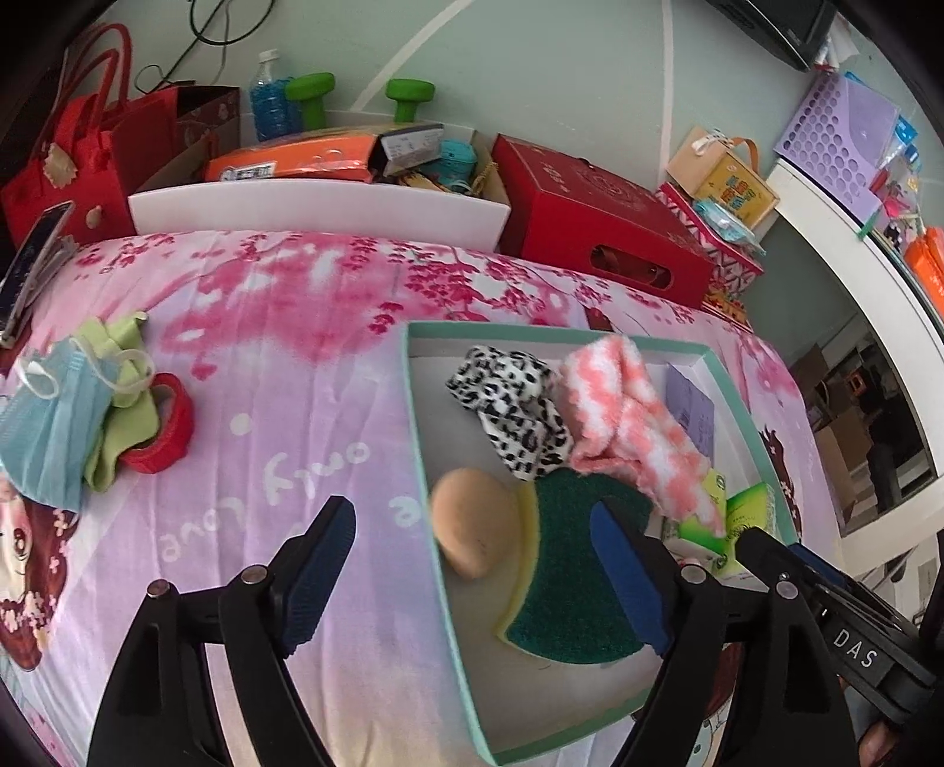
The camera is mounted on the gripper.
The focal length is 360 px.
To pass between the tan round puff and the red tape roll without going around either, which side of the tan round puff should the fingers skim past, left or right?
1: left
2: right
1
Viewing this photo on a small screen that starts at the top and scrolls down, which of the green sponge or the leopard-print scrunchie comes into view last?
1: the leopard-print scrunchie
2: the green sponge
2
If the red tape roll should be pushed toward the tan round puff, do the fingers go on its right or left side in the camera image?
1: left
2: right
1
